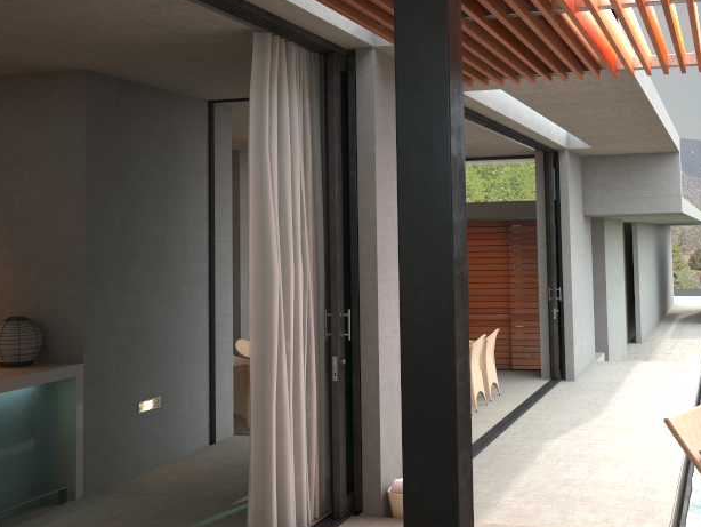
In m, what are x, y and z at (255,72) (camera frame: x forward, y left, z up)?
(5.88, 0.56, 1.11)

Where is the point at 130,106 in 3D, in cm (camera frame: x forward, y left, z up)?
(773, 166, 119)

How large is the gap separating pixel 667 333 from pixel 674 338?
1687mm

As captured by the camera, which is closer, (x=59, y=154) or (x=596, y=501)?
(x=59, y=154)

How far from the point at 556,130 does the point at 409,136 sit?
11.5 metres

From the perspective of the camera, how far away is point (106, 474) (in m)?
7.52

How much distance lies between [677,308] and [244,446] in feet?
101

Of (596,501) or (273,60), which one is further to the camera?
(596,501)

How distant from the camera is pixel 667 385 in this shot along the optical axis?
1347cm

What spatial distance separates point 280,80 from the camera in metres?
6.07

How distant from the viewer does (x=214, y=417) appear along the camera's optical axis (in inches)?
352

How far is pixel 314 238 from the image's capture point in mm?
6463

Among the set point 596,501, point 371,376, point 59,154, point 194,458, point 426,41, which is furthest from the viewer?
point 194,458

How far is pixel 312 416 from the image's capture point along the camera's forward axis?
637 centimetres

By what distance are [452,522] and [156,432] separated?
20.5 ft

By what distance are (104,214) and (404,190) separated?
559 centimetres

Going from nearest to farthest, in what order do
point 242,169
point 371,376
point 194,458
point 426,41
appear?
point 426,41, point 371,376, point 194,458, point 242,169

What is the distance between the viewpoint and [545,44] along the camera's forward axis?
585cm

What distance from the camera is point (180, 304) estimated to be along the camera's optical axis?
844cm

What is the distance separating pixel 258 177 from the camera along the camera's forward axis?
19.4 feet

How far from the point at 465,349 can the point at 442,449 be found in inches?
8.6

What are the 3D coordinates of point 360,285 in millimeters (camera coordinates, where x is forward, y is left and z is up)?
(6506, -65, -135)

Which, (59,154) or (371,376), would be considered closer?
(371,376)
